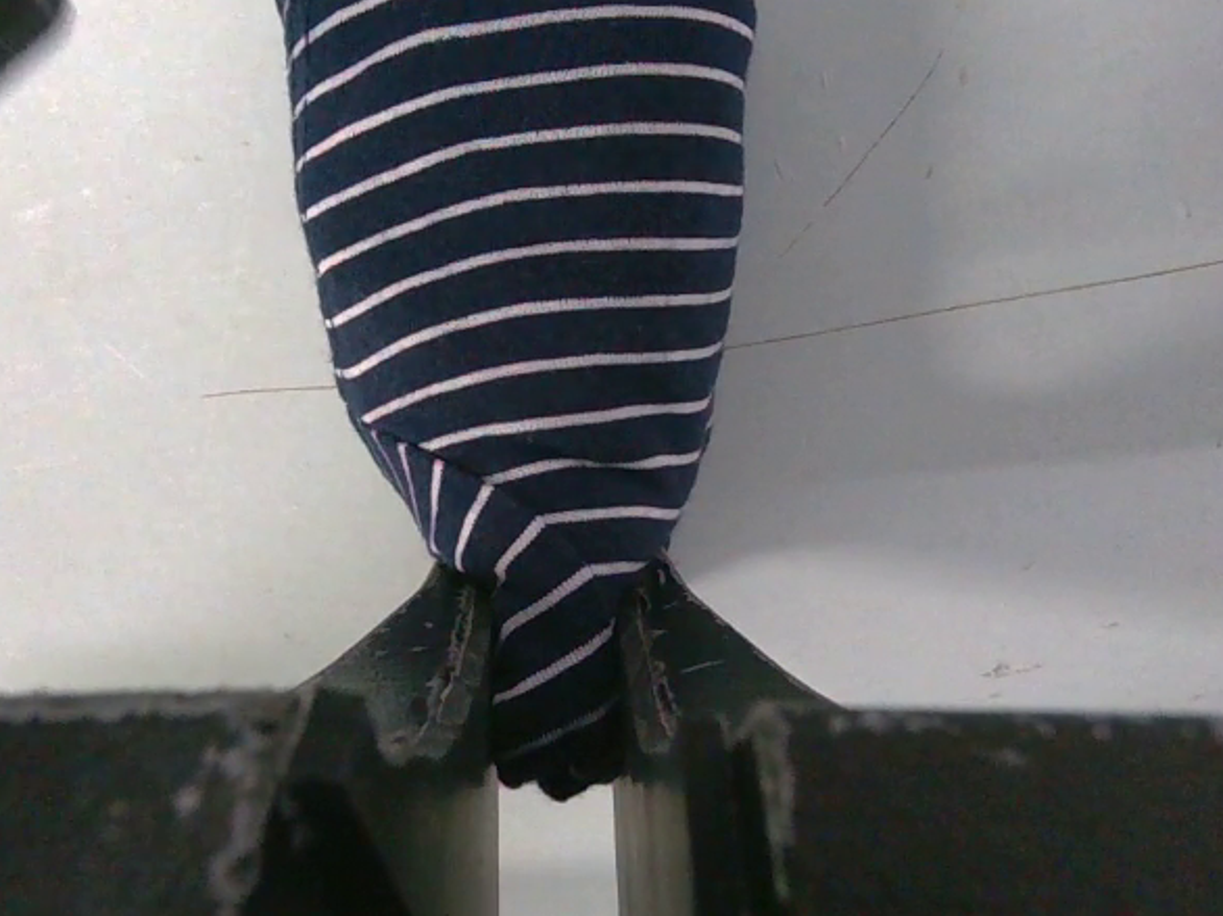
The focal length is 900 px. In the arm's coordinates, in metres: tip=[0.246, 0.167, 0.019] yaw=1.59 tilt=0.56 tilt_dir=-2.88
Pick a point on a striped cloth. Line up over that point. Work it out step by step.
Striped cloth: at (516, 61)
Where the gripper would land: (570, 506)
Error right in the picture ≈ -0.002 m
Error up in the picture ≈ 0.072 m
Picture right, in the arm's axes = (cos(yaw), sin(yaw)) = (cos(1.59), sin(1.59)) = (-0.019, 1.000)
Picture up, in the arm's axes = (-sin(yaw), cos(yaw)) = (-1.000, -0.019)
Move = error right × picture right + error up × picture up = -0.002 × (-0.019, 1.000) + 0.072 × (-1.000, -0.019) = (-0.072, -0.003) m
Goal = tip + move = (0.246, 0.167) + (-0.072, -0.003) = (0.174, 0.164) m
Length of the move = √((-0.072)² + (-0.003)²) = 0.072 m
Lined up to begin with (within 0.02 m)? 0.072 ≥ 0.02, so no
